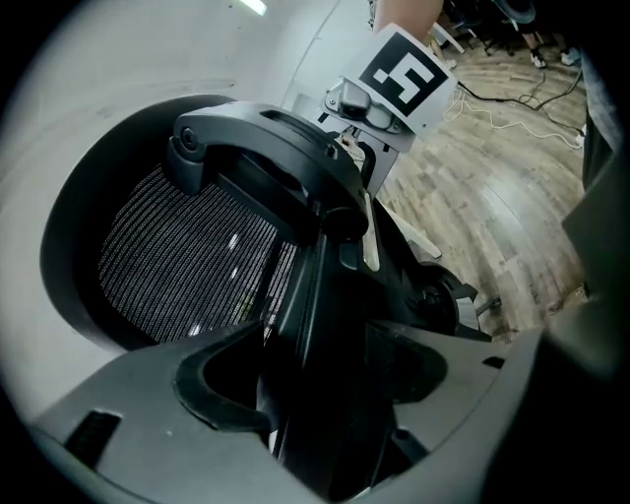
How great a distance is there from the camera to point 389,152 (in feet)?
0.50

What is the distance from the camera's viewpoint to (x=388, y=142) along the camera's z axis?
142mm

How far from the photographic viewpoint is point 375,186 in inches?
6.90

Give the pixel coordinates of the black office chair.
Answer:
(187, 266)

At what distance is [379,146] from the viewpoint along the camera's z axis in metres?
0.15
